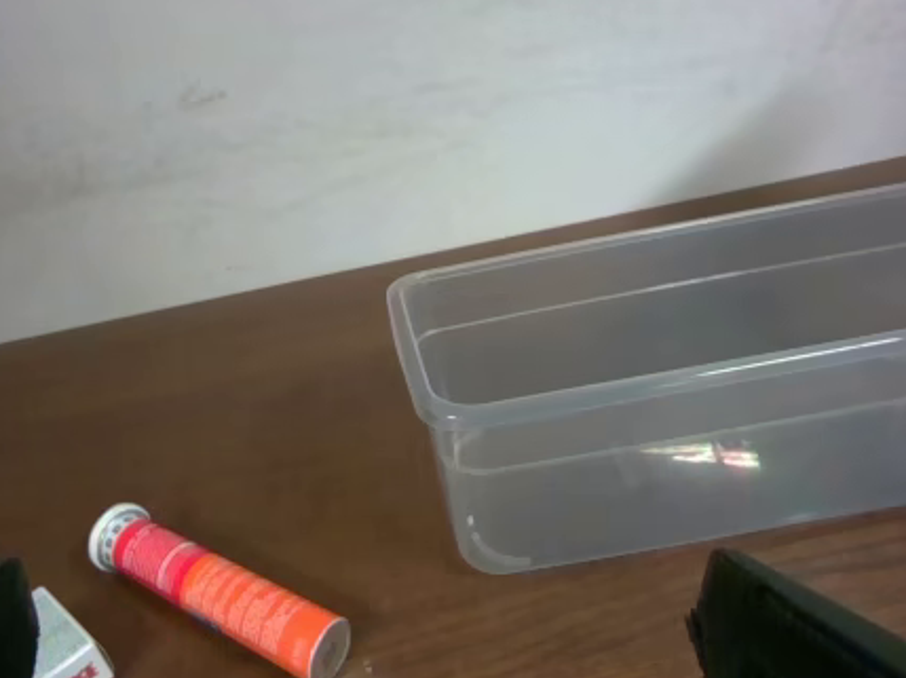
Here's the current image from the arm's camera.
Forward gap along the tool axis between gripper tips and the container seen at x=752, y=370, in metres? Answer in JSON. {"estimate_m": 0.147}
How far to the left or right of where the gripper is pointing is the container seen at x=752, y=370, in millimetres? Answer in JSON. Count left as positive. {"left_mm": -138}
